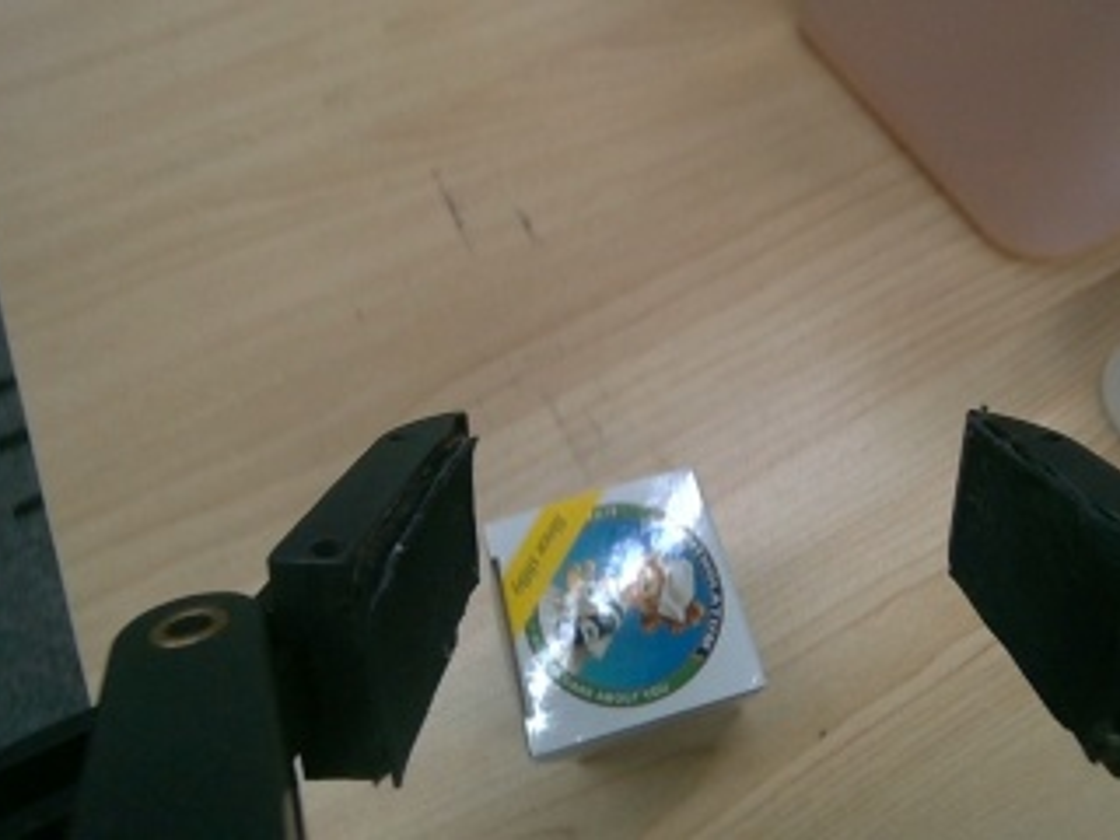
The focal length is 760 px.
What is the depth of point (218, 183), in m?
0.27
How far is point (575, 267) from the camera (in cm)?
25.3
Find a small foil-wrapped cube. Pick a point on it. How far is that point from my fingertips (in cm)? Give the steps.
Where the fingertips would meet: pixel (702, 470), depth ≈ 11.4 cm
Small foil-wrapped cube: pixel (628, 610), depth ≈ 14.3 cm
Ahead = object depth − fingertip depth = 14.3 − 11.4 = 2.9 cm
Right of the fingertips ≈ -1.1 cm
Down from the fingertips ≈ 2.8 cm
Total distance = √(ahead² + right² + down²) = √(2.9² + (-1.1)² + 2.8²) = 4.2 cm
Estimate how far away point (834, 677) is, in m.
0.20
